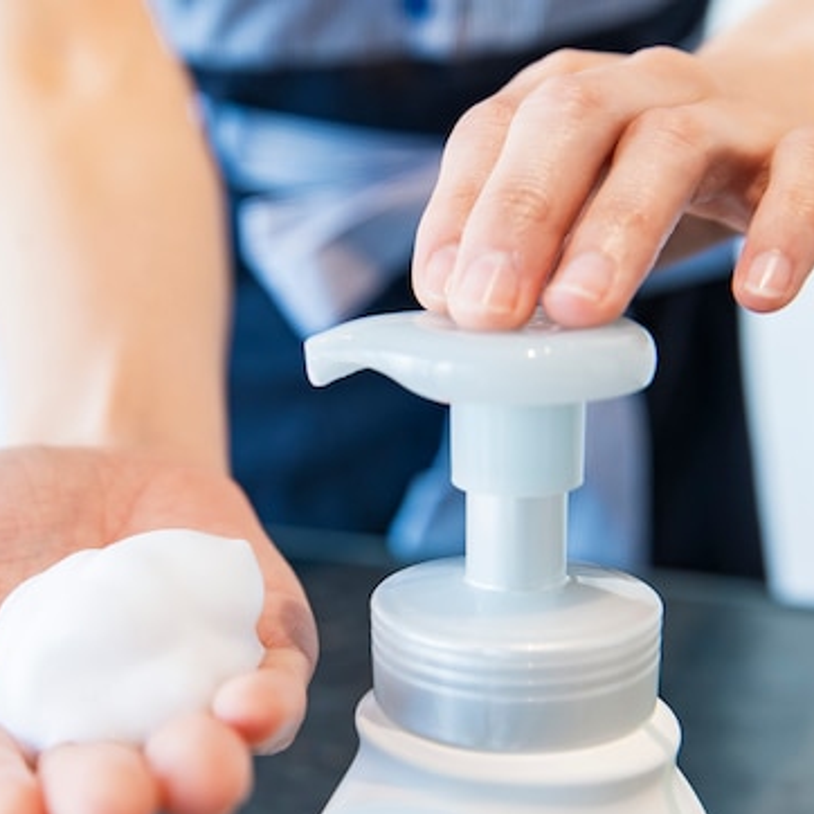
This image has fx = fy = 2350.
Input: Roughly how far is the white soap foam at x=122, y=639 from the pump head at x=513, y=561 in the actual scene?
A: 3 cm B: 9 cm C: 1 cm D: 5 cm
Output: B
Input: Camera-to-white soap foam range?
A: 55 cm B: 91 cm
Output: A
